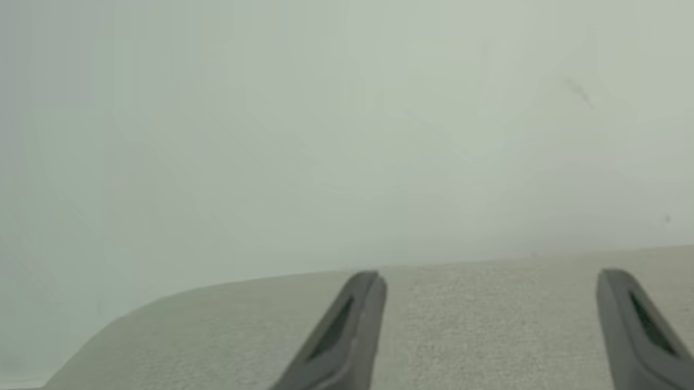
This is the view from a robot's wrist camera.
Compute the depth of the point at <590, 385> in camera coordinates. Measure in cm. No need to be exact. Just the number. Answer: 25
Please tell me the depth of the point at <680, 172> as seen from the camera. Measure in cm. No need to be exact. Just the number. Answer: 59
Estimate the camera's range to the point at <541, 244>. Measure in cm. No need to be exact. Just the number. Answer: 65
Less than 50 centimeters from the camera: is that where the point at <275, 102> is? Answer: no
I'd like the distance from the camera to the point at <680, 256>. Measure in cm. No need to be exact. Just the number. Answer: 36
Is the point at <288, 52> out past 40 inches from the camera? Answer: no
